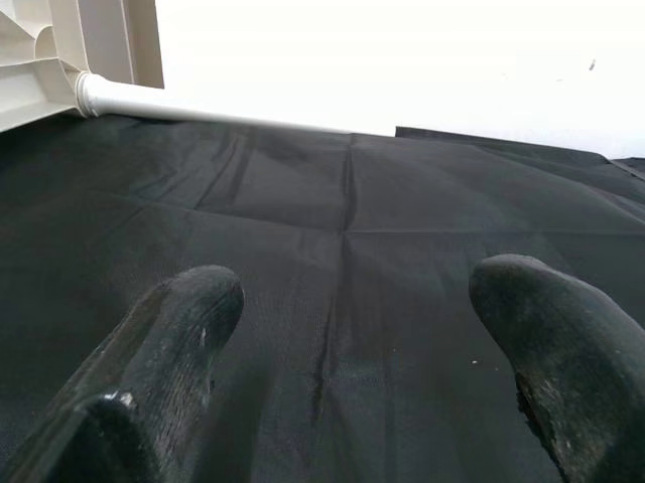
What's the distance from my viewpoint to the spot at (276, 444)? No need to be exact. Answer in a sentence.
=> Measured from the camera, the spot at (276, 444) is 15 centimeters away.
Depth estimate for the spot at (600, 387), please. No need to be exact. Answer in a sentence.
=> The distance from the camera to the spot at (600, 387) is 6 centimeters.
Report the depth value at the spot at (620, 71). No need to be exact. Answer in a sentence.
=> The spot at (620, 71) has a depth from the camera of 49 centimeters.
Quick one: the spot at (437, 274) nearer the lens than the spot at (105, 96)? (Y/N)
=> Y.
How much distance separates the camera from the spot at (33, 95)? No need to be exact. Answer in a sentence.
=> Along the camera's viewing axis, the spot at (33, 95) is 38 centimeters out.
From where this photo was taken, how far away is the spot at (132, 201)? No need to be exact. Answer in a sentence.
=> Relative to the camera, the spot at (132, 201) sits at a depth of 31 centimeters.
